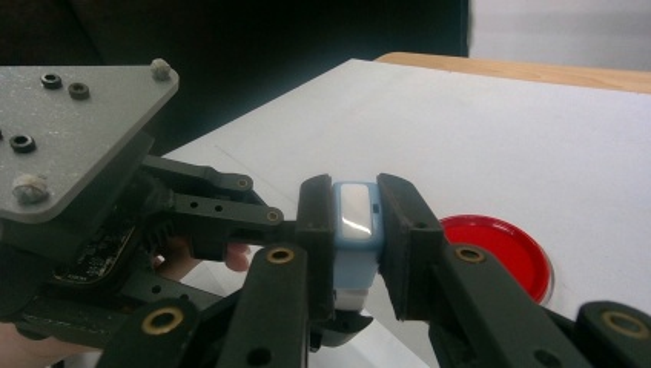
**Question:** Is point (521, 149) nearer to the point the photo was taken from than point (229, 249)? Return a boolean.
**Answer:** false

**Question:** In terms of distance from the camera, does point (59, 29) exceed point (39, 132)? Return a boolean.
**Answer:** true

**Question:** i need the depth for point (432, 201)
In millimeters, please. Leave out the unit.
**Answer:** 263

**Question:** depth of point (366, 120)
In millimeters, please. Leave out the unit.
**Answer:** 396

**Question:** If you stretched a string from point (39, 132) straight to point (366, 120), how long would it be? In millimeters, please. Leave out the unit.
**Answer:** 344

